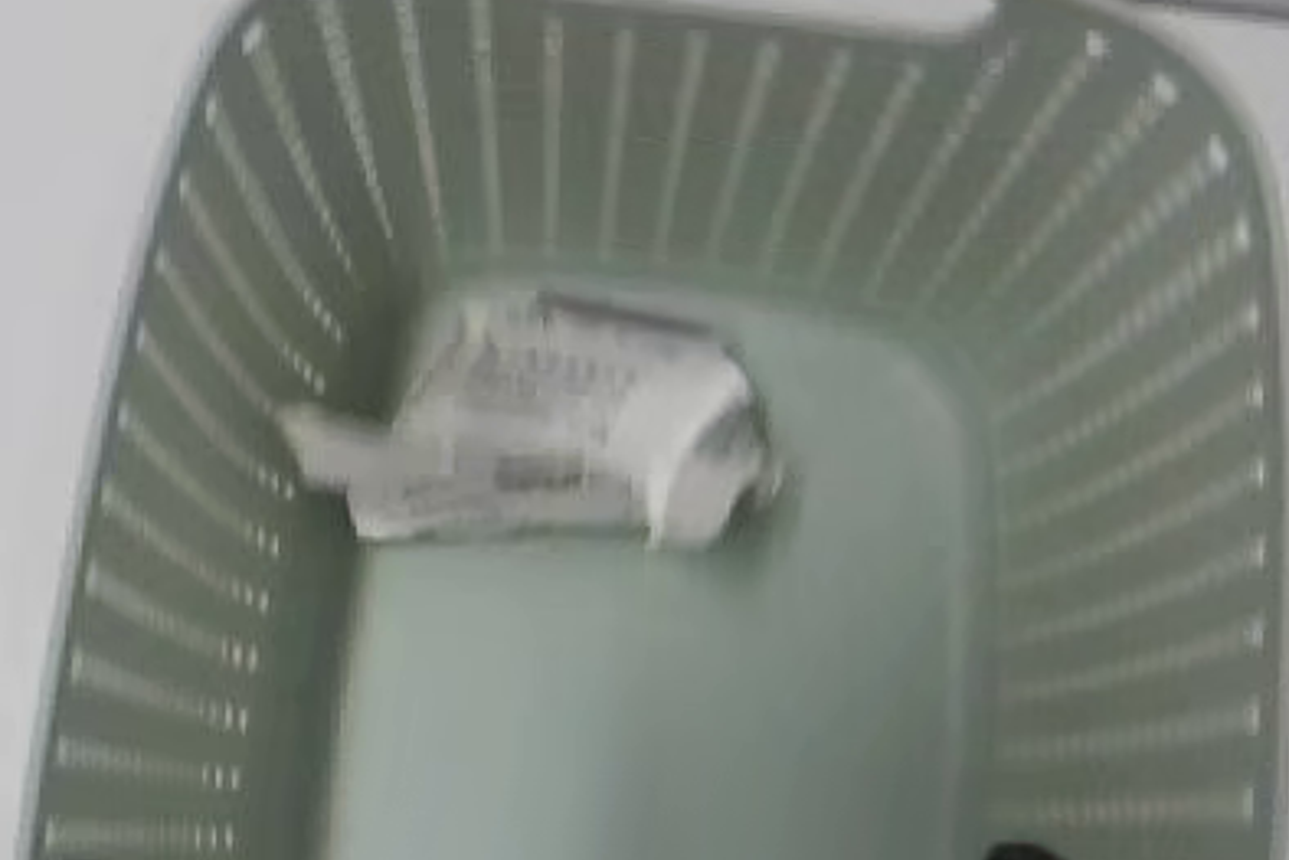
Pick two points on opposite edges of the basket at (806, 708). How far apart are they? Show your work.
Physical span ≈ 15.7 cm
Endpoints: (51, 704), (1281, 712)
Apparent span = √((1281 - 51)² + (712 - 704)²) = 1230 px
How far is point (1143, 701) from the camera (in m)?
0.234
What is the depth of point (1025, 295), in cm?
26.3
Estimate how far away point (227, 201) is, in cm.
22.8
